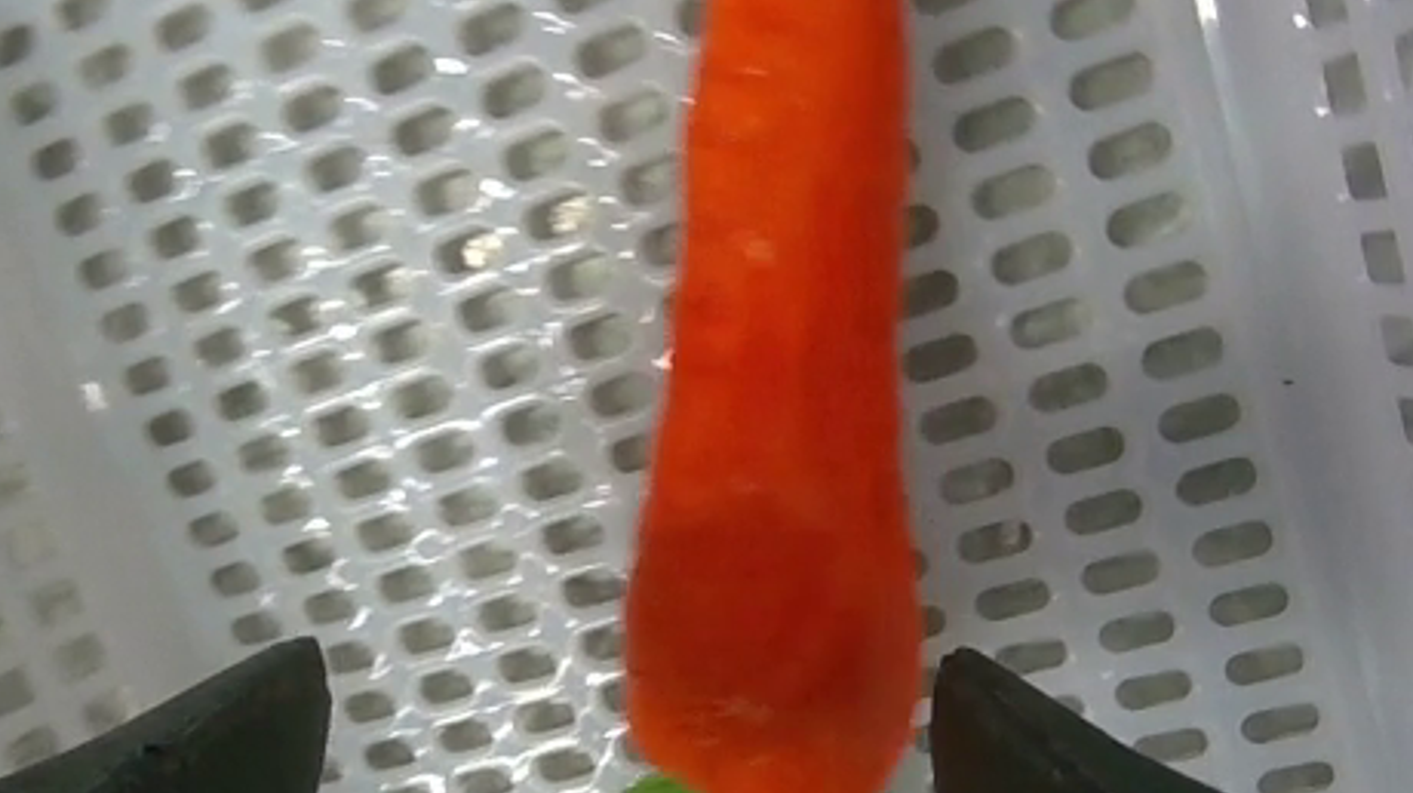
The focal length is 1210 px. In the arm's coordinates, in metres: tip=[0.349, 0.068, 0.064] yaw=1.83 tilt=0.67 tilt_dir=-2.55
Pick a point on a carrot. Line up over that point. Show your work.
Carrot: at (775, 413)
Spot straight below the gripper: (632, 659)
Error right in the image ≈ 0.018 m
Error up in the image ≈ 0.032 m
Image right, in the arm's axes = (cos(yaw), sin(yaw)) = (cos(1.83), sin(1.83)) = (-0.256, 0.967)
Image up, in the arm's axes = (-sin(yaw), cos(yaw)) = (-0.967, -0.256)
Move = error right × image right + error up × image up = 0.018 × (-0.256, 0.967) + 0.032 × (-0.967, -0.256) = (-0.036, 0.009) m
New position = tip + move = (0.349, 0.068) + (-0.036, 0.009) = (0.313, 0.077) m
Distance to move = √((-0.036)² + 0.009²) = 0.037 m
Already lined up (within 0.02 m)? 0.037 ≥ 0.02, so no
